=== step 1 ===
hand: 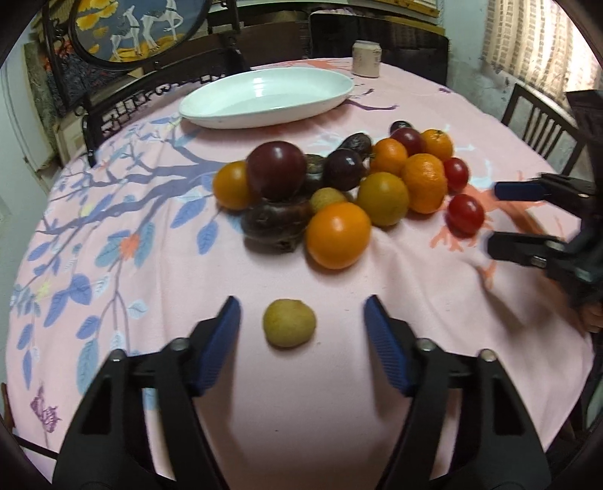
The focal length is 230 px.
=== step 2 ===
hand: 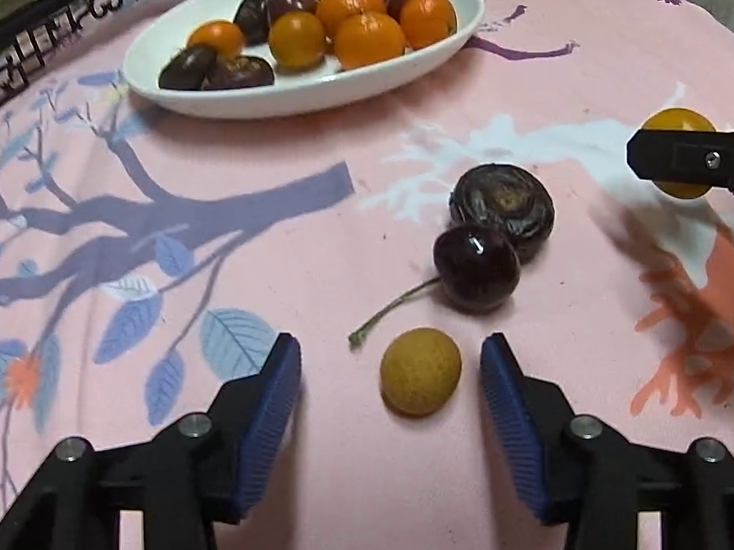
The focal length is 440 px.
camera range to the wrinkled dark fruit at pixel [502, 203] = 0.16 m
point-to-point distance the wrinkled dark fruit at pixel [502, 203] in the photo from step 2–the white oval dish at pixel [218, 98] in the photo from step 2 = 0.14 m
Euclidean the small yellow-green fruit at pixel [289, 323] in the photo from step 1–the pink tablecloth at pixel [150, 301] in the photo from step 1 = 0.10 m
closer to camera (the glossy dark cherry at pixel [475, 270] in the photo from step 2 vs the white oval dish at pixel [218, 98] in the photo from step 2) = the glossy dark cherry
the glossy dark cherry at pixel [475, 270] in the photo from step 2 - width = 0.03 m
